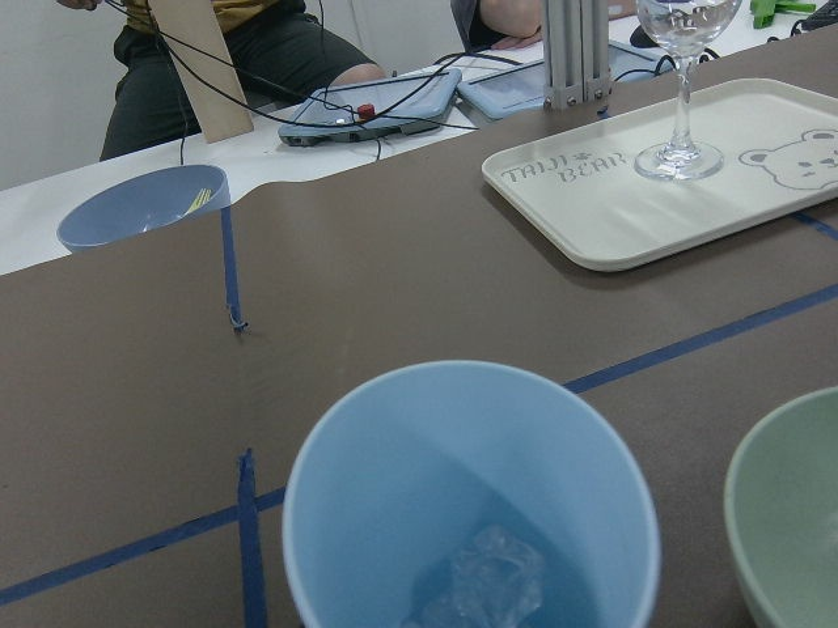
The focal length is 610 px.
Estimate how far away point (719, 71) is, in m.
0.67
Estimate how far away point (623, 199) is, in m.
0.48
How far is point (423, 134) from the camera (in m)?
0.96
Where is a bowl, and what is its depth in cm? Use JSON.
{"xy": [149, 202], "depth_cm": 76.9}
